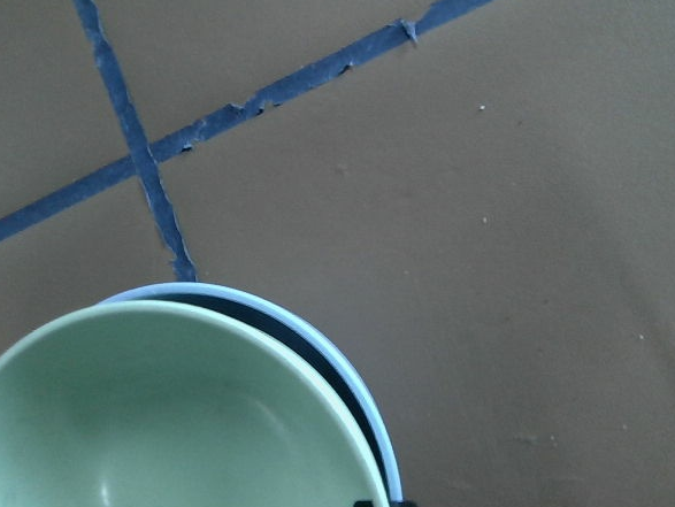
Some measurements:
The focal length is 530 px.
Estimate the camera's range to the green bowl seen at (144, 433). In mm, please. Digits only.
192

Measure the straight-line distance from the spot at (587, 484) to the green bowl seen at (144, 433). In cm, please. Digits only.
16.3

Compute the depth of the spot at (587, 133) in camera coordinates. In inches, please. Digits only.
7.8

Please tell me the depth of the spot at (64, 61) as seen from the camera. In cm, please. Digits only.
24.4

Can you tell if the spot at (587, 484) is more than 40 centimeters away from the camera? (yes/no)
No

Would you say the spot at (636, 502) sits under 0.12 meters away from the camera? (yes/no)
No

